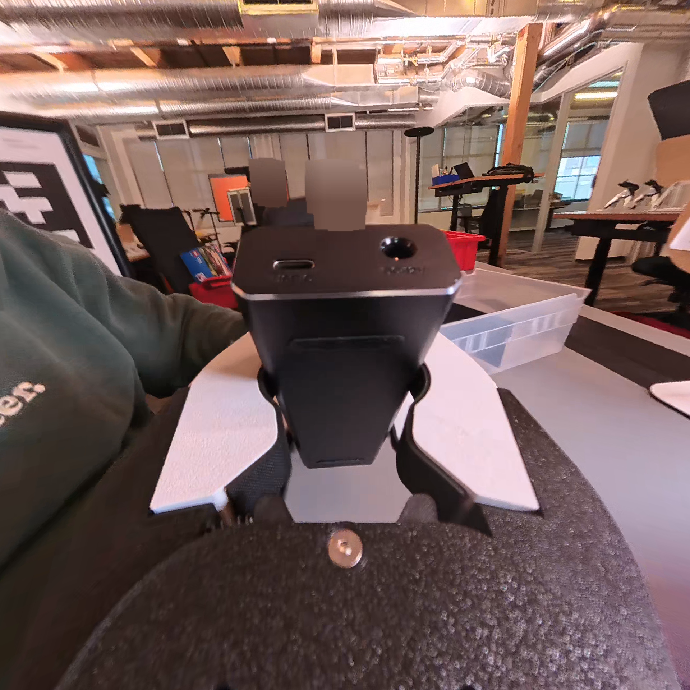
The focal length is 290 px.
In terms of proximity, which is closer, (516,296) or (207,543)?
(207,543)

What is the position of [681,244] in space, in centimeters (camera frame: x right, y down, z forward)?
(35.9, -10.7, 30.9)

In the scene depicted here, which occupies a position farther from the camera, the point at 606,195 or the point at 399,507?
the point at 606,195

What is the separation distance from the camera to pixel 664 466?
260mm

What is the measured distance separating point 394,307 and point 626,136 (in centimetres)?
577.6

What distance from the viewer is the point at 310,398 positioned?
0.335 feet

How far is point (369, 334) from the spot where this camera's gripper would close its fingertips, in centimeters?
6.7

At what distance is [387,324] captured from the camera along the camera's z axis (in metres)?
0.075

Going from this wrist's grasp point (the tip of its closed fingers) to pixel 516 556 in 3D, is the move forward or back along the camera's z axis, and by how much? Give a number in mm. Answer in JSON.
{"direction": "back", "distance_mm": 93}

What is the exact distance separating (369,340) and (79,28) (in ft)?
14.984

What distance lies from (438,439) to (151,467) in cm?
6.9

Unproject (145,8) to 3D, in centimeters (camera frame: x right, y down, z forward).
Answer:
(-172.4, -290.4, 250.0)

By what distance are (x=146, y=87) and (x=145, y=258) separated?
426.3cm

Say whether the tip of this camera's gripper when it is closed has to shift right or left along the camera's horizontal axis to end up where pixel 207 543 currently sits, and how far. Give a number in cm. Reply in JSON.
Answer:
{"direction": "left", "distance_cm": 2.3}

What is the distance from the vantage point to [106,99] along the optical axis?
4338 millimetres

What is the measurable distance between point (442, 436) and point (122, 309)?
410mm

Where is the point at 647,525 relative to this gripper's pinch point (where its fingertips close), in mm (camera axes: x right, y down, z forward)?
(225, 142, 71)

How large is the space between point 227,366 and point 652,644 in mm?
109

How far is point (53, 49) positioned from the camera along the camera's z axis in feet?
10.275

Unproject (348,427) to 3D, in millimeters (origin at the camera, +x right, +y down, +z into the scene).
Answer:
(2, 35, 122)

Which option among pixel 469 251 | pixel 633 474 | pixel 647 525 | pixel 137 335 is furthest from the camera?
pixel 469 251

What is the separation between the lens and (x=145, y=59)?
407.7 cm

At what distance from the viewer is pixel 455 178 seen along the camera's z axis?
3.491 metres

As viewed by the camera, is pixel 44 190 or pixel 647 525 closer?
pixel 647 525

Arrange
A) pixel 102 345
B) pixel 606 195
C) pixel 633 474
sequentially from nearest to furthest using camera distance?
pixel 633 474 → pixel 102 345 → pixel 606 195

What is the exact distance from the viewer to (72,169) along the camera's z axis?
0.553 m

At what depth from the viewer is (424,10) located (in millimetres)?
2801
